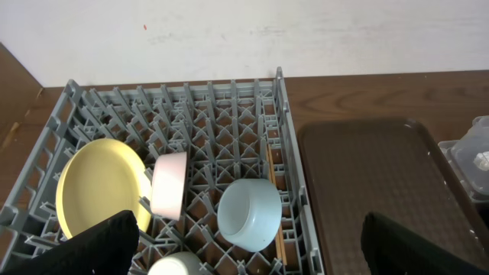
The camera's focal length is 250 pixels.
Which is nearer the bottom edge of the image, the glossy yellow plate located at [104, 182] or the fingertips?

The fingertips are closer to the bottom edge than the glossy yellow plate located at [104, 182].

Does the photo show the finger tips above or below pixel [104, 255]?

In the photo, the finger tips are above pixel [104, 255].

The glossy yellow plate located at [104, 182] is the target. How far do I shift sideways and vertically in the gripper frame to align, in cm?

Go 23.1 cm to the left and 17.0 cm down.

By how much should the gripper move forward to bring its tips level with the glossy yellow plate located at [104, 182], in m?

Roughly 0.256 m ahead of the tips.

